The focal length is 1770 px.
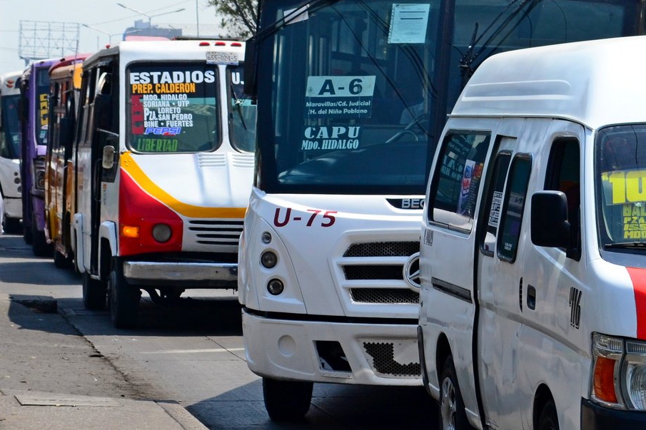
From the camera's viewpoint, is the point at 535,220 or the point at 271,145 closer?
the point at 535,220

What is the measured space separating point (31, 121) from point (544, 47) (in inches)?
956

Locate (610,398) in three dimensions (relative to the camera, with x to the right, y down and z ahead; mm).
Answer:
(1160, 739, 7083)

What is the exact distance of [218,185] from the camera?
59.4 feet

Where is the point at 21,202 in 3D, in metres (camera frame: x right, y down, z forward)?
(-6.22, -0.24, 36.82)

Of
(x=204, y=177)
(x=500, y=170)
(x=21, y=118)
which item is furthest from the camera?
(x=21, y=118)

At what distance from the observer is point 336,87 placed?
465 inches

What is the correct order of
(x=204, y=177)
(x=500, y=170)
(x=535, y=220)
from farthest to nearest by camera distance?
(x=204, y=177) > (x=500, y=170) > (x=535, y=220)

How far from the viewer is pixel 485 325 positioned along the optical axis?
350 inches

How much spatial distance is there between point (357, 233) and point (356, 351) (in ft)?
2.45

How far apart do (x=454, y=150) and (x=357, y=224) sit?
55.9 inches

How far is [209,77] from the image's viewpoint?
62.5 feet

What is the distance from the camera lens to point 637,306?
702 centimetres

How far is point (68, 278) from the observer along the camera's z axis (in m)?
26.3

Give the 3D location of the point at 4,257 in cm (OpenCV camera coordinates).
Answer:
(-541, 73, 3038)

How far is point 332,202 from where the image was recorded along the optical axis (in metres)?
11.5

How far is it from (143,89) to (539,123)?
428 inches

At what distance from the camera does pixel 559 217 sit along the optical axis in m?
7.60

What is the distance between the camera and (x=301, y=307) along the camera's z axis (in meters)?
11.2

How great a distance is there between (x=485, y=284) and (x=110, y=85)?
35.8ft

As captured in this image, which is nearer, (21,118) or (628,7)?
(628,7)

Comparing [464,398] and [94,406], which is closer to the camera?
[464,398]

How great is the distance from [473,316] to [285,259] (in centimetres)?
249
